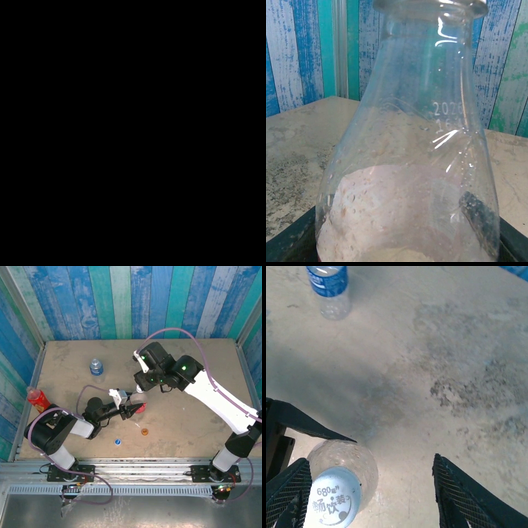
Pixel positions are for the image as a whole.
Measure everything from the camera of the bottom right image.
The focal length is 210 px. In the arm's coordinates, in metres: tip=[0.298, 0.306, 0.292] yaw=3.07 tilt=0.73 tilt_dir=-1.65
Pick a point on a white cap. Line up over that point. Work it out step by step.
White cap: at (333, 498)
Spot straight below the gripper: (370, 455)
Error right in the picture: about -0.024 m
Error up in the picture: about -0.022 m
Picture right, in the arm's axes = (cos(yaw), sin(yaw)) = (cos(3.07), sin(3.07)) = (-0.997, 0.072)
Picture up, in the arm's axes = (-sin(yaw), cos(yaw)) = (-0.072, -0.997)
Move = error right * picture right + error up * picture up = -0.024 * (-0.997, 0.072) + (-0.022) * (-0.072, -0.997) = (0.026, 0.020) m
Goal = tip + move = (0.298, 0.306) + (0.026, 0.020) = (0.324, 0.326) m
Distance to move = sqrt(0.026^2 + 0.020^2) = 0.033 m
Lined up before the move (within 0.02 m)? 0.033 >= 0.02, so no
